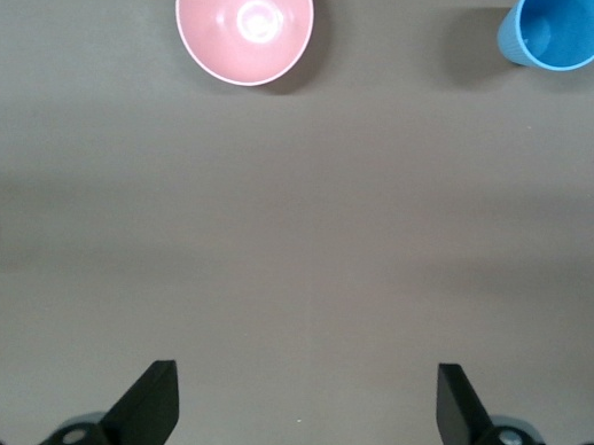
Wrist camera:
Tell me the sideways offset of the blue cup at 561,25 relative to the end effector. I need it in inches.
9.1 in to the right
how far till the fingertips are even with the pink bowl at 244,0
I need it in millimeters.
332 mm
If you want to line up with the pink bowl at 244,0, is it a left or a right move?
Left
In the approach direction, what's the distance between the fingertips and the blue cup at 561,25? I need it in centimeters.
29.8 cm
